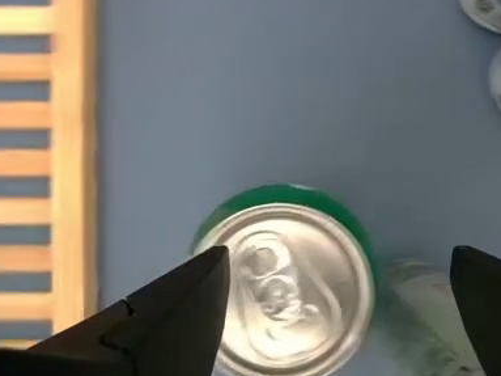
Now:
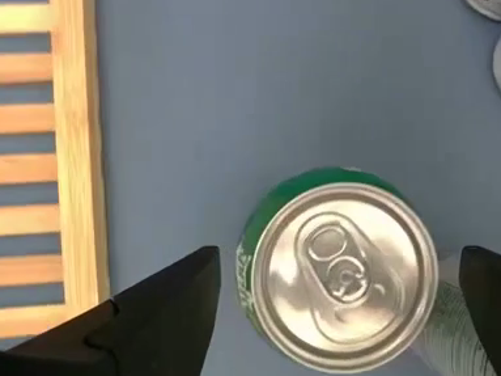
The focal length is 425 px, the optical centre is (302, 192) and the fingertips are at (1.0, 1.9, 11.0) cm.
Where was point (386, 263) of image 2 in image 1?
[321, 285]
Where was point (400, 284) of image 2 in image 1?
[334, 306]
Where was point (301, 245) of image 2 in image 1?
[237, 261]
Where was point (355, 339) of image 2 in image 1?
[287, 357]
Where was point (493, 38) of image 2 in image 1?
[492, 52]
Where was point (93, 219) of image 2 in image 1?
[83, 215]
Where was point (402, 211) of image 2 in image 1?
[339, 234]
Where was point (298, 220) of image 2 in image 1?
[237, 237]
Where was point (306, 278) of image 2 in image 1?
[241, 294]
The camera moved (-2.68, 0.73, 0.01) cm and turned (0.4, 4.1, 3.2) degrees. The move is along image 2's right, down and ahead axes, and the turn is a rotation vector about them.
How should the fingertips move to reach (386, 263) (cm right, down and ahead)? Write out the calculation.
Match in image 1: (321, 285)
Lens distortion: small
Without the rotation = (321, 285) rotated by (-0.4, -4.1, -3.2) degrees = (296, 288)
Parallax in x = 296 - 386 = -90 px
Pixels from centre = 296 - 302 = -6 px
Depth = (focal length * move right - pixels from centre * move ahead) / parallax = (425 * (-2.68) - (-6) * 0.01) / (-90) = (-1139 - (-0.06)) / (-90) = -1138.94 / (-90) = 12.7 cm
Right of the camera = (x - centre x) * depth / focal length = (386 - 302) * 12.7 / 425 = 2.5 cm
Down from the camera = (y - centre y) * depth / focal length = (263 - 192) * 12.7 / 425 = 2.1 cm
Offset = (right, down, depth) - fingertips = (2.5, 2.1, 12.7) - (1.0, 1.9, 11.0) = (1.5, 0.2, 1.7) cm
Between the fingers? no
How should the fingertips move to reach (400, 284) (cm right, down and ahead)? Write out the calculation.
Match in image 1: (334, 306)
Lens distortion: small
Without the rotation = (334, 306) rotated by (-0.4, -4.1, -3.2) degrees = (310, 308)
Parallax in x = 310 - 400 = -90 px
Pixels from centre = 310 - 302 = 8 px
Depth = (focal length * move right - pixels from centre * move ahead) / parallax = (425 * (-2.68) - 8 * 0.01) / (-90) = (-1139 - 0.08) / (-90) = -1139.08 / (-90) = 12.7 cm
Right of the camera = (x - centre x) * depth / focal length = (400 - 302) * 12.7 / 425 = 2.9 cm
Down from the camera = (y - centre y) * depth / focal length = (284 - 192) * 12.7 / 425 = 2.7 cm
Offset = (right, down, depth) - fingertips = (2.9, 2.7, 12.7) - (1.0, 1.9, 11.0) = (1.9, 0.8, 1.7) cm
Between the fingers? maybe
